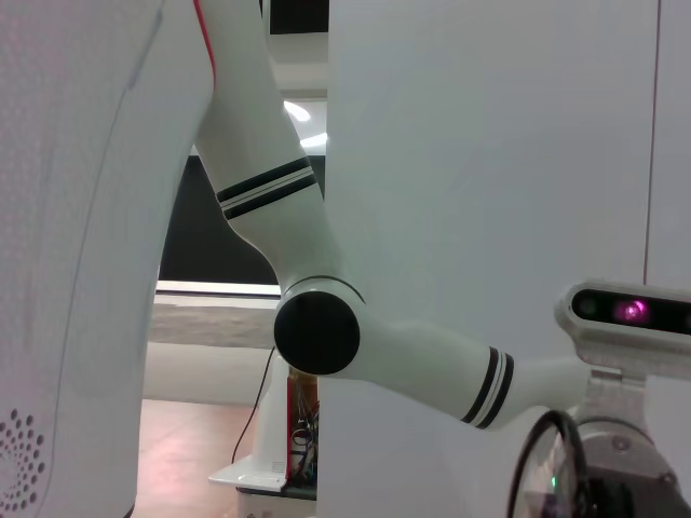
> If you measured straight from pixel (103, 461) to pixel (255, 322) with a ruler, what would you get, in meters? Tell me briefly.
Somewhere around 2.89 metres.
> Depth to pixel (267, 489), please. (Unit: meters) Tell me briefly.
Roughly 1.73 metres.
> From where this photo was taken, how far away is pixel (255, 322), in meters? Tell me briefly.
Maybe 3.14 metres.
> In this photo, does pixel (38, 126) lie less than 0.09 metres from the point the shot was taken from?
Nope
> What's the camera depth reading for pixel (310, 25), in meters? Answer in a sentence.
The camera is 2.69 metres from pixel (310, 25).
